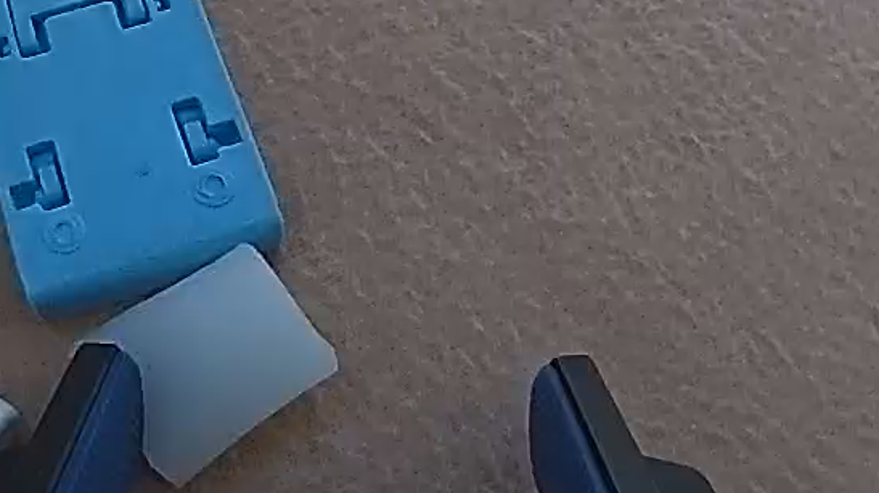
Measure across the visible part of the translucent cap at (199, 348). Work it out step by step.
Actual span ≈ 2.2 cm
Endpoints: (159, 293), (256, 427)
Apparent span = √((256 - 159)² + (427 - 293)²) = 165 px
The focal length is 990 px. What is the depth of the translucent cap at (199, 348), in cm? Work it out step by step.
Depth = focal length · actual span / apparent span = 990 · 2.2 / 165 = 13.2 cm
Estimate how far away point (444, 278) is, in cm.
14.0
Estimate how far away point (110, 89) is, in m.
0.140
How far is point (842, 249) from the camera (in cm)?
14.9
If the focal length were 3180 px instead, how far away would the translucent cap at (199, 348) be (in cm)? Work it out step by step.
Depth = focal length · actual span / apparent span = 3180 · 2.2 / 165 = 42.4 cm
